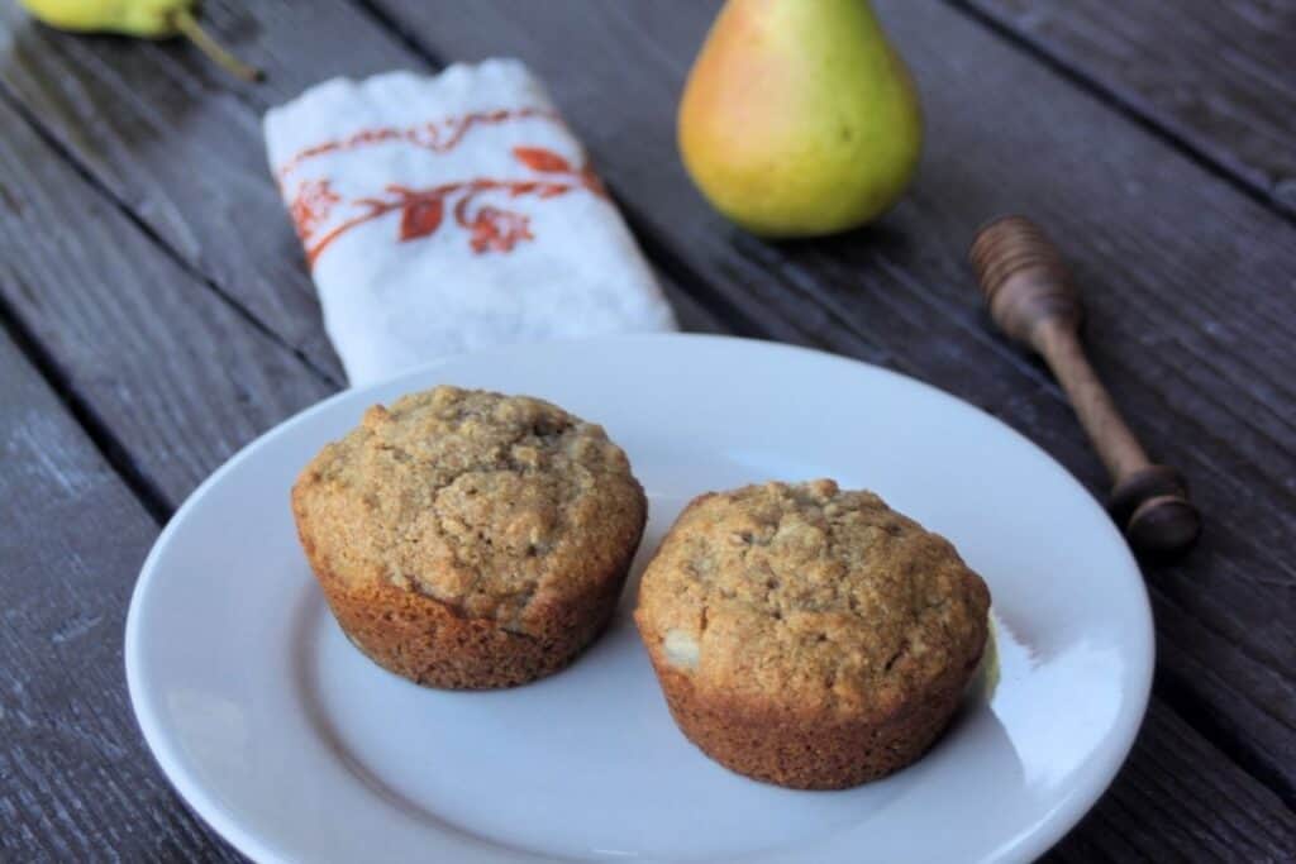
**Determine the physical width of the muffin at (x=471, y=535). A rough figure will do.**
7 centimetres

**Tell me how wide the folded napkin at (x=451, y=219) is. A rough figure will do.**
9 centimetres

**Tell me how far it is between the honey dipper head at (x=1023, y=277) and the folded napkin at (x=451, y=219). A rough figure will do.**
16 centimetres

